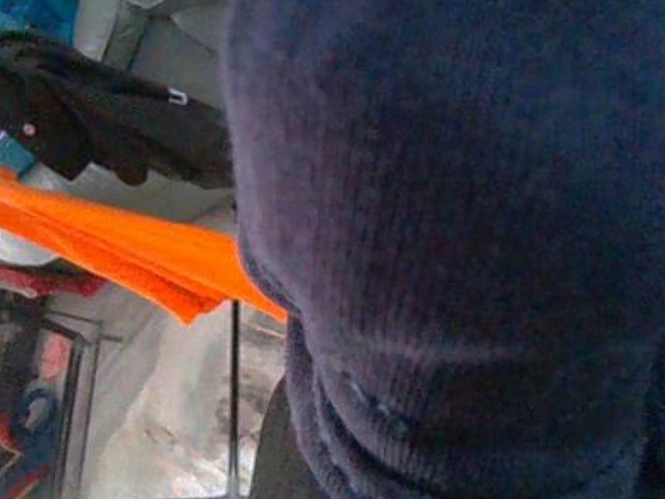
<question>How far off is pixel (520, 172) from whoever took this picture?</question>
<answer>The camera is separated from pixel (520, 172) by 6.1 centimetres.</answer>
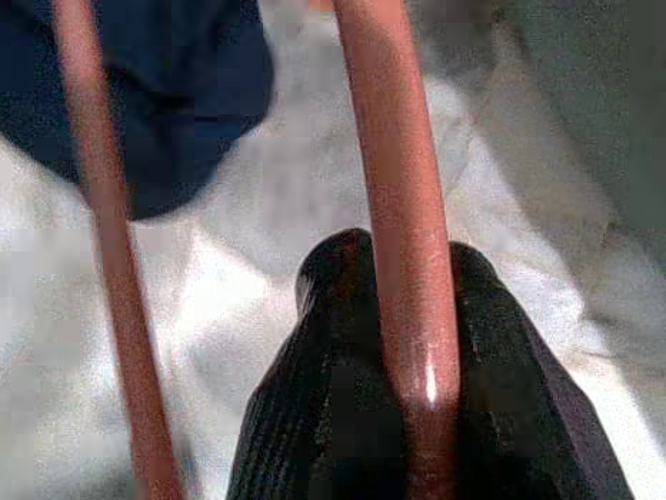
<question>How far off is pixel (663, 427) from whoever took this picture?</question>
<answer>The camera is separated from pixel (663, 427) by 67.8 centimetres.</answer>
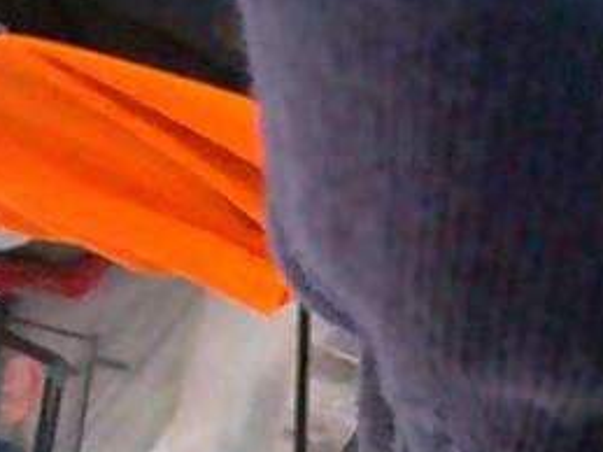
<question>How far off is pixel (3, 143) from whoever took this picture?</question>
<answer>The camera is separated from pixel (3, 143) by 72.7 centimetres.</answer>
